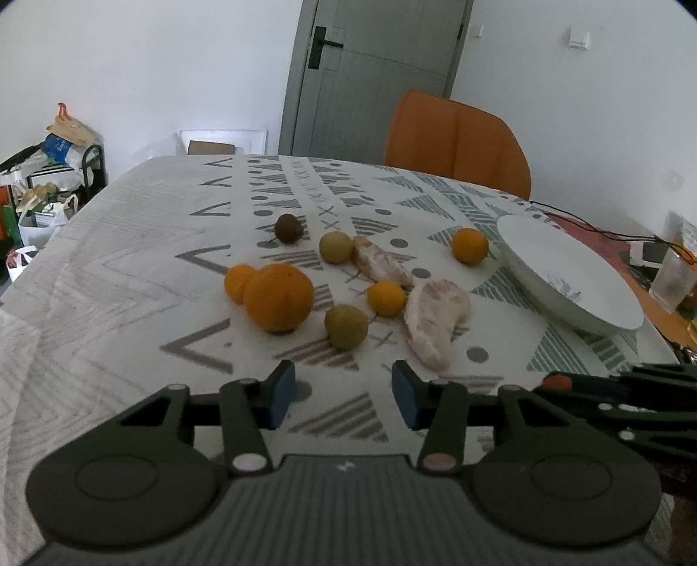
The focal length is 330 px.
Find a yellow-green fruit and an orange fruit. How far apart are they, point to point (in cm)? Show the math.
Yellow-green fruit: pixel (344, 321), depth ≈ 19.1 cm
Orange fruit: pixel (279, 295), depth ≈ 18.2 cm
Difference in the image plane ≈ 4.0 cm
Depth difference = 19.1 - 18.2 = 0.9 cm
Total distance = √(difference in the image plane² + depth difference²) = √(4.0² + 0.9²) = 4.1 cm
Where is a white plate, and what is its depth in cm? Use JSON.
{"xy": [562, 274], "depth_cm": 33.9}
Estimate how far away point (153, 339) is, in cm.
16.8
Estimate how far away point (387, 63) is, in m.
1.396
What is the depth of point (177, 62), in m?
1.144
